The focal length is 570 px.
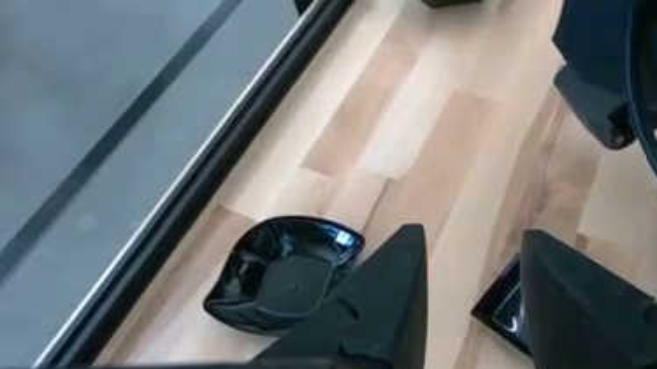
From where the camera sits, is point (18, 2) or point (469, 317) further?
point (18, 2)

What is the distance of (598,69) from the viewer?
0.229m

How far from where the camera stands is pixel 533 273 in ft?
0.296

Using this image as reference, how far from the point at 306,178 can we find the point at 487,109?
0.155 metres

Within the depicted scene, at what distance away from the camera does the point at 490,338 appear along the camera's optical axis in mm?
350

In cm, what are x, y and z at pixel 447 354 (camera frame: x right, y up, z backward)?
(7.4, -10.6, -35.4)

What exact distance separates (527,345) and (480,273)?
2.37 inches

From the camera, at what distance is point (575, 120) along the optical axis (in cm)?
41.6

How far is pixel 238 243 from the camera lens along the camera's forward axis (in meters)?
0.416

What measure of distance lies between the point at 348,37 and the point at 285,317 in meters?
0.277

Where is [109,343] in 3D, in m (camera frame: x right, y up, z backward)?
(-0.147, -0.109, -0.428)

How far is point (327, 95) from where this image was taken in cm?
50.2

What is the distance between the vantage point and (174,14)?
2111mm

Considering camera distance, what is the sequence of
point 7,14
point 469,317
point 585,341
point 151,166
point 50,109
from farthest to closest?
point 7,14 → point 50,109 → point 151,166 → point 469,317 → point 585,341

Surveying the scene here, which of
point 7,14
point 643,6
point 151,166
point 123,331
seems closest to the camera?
point 643,6

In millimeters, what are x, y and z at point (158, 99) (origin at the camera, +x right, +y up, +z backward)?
(-519, 270, -1878)

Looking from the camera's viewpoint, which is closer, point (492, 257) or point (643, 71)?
point (643, 71)

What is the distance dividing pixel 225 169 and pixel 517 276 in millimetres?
250

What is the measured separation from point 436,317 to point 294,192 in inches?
5.99

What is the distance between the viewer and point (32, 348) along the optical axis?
148.4 centimetres

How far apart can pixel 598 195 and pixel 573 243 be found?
42 millimetres

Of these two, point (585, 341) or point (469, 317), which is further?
point (469, 317)

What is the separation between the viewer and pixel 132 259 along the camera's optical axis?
1.487ft
